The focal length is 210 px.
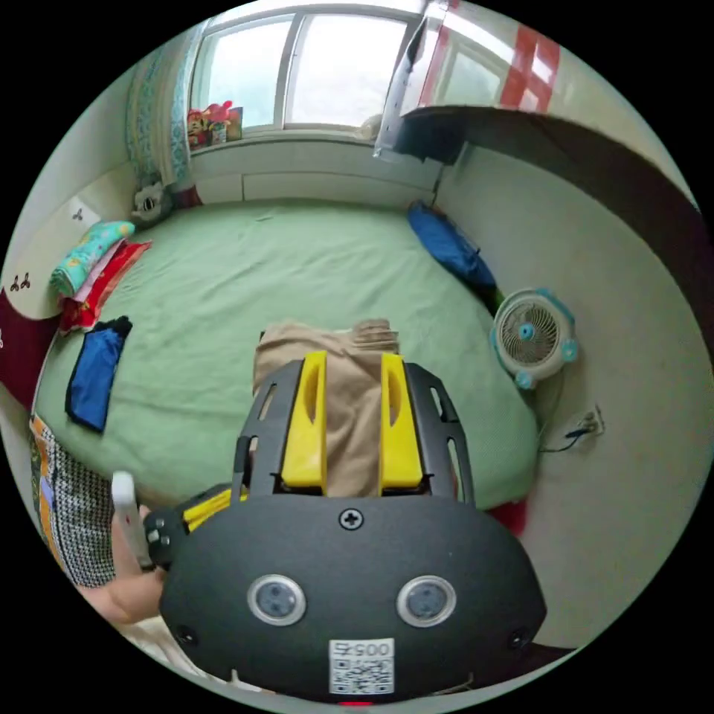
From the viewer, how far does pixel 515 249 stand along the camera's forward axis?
2.114 ft

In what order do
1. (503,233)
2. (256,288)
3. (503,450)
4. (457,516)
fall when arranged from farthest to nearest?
1. (503,233)
2. (256,288)
3. (503,450)
4. (457,516)

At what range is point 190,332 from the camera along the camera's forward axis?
1.581 ft

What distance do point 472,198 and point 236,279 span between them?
1.22 metres

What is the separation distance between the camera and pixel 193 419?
0.37 metres

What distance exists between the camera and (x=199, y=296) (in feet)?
1.82

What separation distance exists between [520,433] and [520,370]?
188 millimetres

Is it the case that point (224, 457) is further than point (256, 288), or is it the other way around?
point (256, 288)

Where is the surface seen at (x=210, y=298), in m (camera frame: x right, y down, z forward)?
(-0.484, -0.198, 0.554)

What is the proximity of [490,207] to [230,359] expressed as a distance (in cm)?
123.6

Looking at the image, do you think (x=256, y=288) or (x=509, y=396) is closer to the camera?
(x=509, y=396)

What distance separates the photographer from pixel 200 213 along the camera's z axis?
0.90m

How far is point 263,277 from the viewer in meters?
0.64

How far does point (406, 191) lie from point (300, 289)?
1172 mm

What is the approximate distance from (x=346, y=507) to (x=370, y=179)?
157.3 centimetres

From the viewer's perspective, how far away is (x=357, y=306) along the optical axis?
0.61 metres

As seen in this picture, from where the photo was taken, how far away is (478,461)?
415 millimetres

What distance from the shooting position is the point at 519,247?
620 millimetres

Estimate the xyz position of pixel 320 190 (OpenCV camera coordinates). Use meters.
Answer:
(-0.252, -1.105, 1.082)

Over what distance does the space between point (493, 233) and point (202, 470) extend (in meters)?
1.33

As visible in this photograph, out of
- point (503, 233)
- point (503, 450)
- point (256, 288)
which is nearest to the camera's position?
point (503, 450)

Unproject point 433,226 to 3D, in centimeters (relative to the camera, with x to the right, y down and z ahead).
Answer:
(38.5, -68.8, 90.4)
